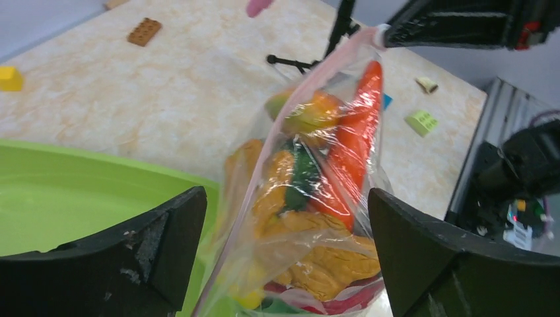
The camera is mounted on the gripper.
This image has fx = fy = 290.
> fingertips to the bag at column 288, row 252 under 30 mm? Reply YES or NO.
NO
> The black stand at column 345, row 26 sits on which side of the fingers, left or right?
right
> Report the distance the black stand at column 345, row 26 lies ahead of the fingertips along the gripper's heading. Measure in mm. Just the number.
308
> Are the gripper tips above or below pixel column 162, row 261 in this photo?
above
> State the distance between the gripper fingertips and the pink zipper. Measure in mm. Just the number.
122
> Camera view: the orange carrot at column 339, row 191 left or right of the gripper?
right
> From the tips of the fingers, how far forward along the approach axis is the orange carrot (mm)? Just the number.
24
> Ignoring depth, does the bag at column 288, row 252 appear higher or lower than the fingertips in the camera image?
lower
